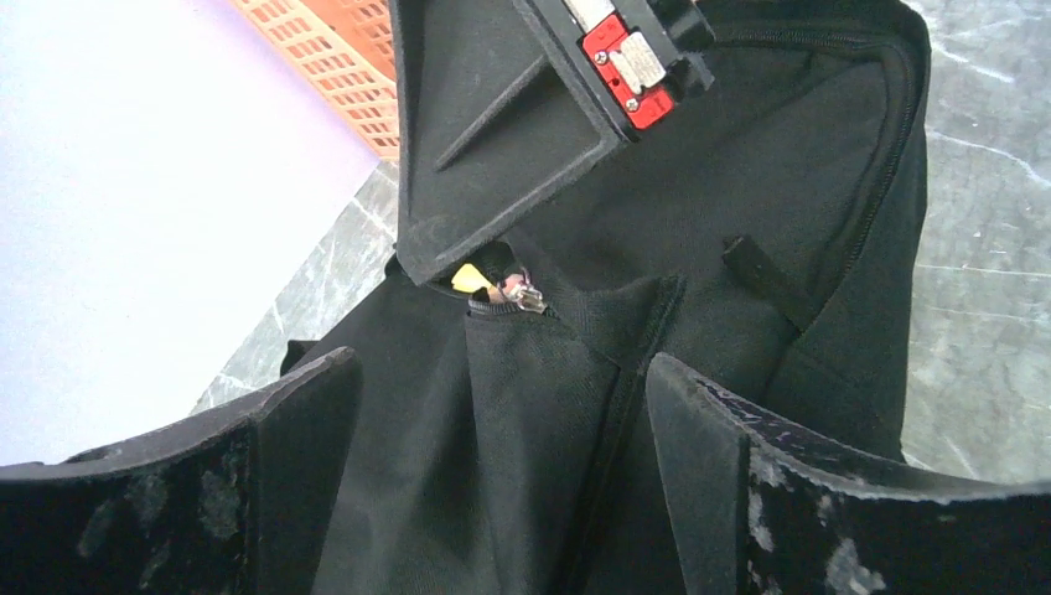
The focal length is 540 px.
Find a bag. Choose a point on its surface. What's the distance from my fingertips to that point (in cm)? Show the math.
Where the fingertips would meet: at (501, 363), depth ≈ 14.9 cm
Bag: at (705, 234), depth ≈ 23.6 cm
Ahead = object depth - fingertip depth = 23.6 - 14.9 = 8.7 cm
Right of the fingertips ≈ 8.7 cm
Down from the fingertips ≈ -4.7 cm
Total distance = √(ahead² + right² + down²) = √(8.7² + 8.7² + (-4.7)²) = 13.2 cm
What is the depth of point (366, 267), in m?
0.52
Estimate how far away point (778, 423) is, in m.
0.10
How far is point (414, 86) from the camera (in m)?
0.13
